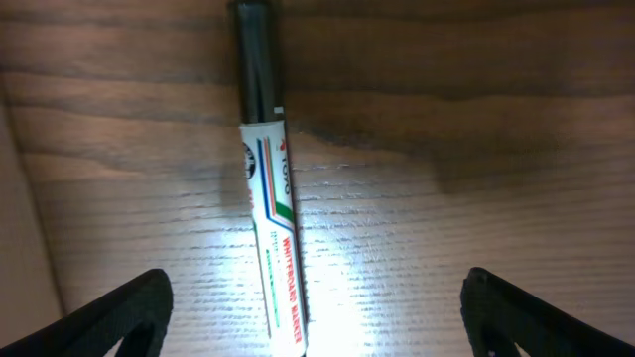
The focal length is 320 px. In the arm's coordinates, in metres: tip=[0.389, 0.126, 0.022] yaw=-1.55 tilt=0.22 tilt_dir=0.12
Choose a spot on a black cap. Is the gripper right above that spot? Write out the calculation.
Black cap: at (263, 62)
Going straight down, the gripper lands at: (316, 244)
Offset right in the picture ≈ -0.019 m
Offset up in the picture ≈ 0.069 m
Picture right, in the arm's axes = (cos(yaw), sin(yaw)) = (cos(-1.55), sin(-1.55)) = (0.021, -1.000)
Picture up, in the arm's axes = (-sin(yaw), cos(yaw)) = (1.000, 0.021)
Move = offset right × picture right + offset up × picture up = -0.019 × (0.021, -1.000) + 0.069 × (1.000, 0.021) = (0.069, 0.020) m
New position = tip + move = (0.389, 0.126) + (0.069, 0.020) = (0.458, 0.146) m
Length of the move = √(0.069² + 0.020²) = 0.072 m
Lined up (within 0.02 m)? 0.072 ≥ 0.02, so no
